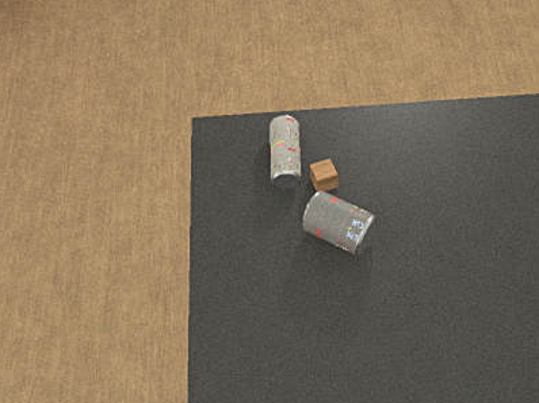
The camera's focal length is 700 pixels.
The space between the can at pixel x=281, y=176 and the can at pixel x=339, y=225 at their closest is 5.7 centimetres.
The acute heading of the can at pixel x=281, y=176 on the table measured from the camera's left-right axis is 89 degrees.
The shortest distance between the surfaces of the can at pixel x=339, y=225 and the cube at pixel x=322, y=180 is 3.2 centimetres.
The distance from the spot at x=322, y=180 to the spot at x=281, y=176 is 7.4 centimetres.
